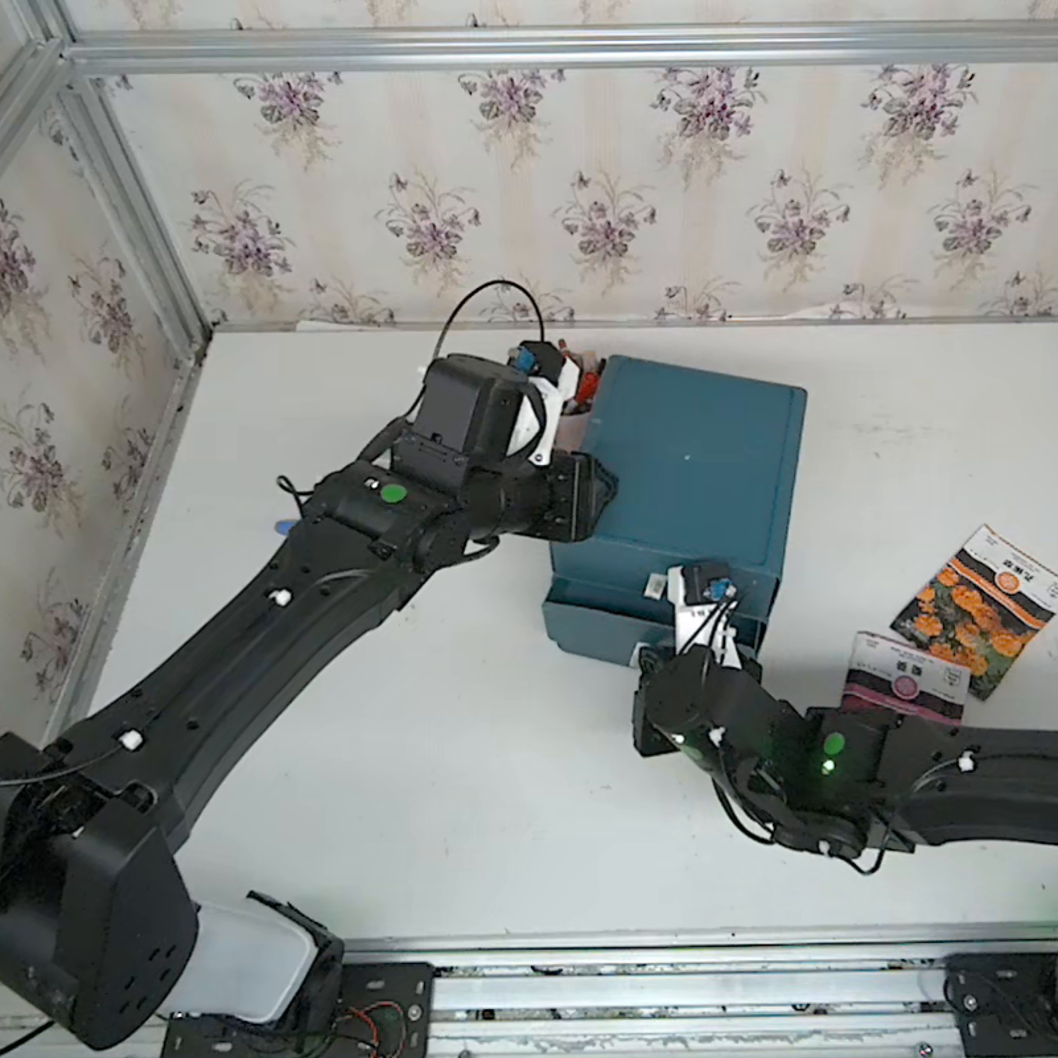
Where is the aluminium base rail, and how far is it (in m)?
(635, 1005), 0.764 m
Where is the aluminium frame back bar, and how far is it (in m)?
(470, 40), 0.969 m
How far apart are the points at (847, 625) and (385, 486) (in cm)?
55.8
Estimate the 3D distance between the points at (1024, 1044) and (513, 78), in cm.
97.4
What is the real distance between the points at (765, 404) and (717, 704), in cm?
33.5
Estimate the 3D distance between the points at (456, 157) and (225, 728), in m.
0.710
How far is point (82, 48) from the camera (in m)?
0.946
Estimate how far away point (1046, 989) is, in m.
0.741
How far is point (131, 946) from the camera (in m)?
0.411
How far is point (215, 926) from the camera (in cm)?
52.2
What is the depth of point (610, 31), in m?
0.966
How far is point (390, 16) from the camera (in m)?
0.961
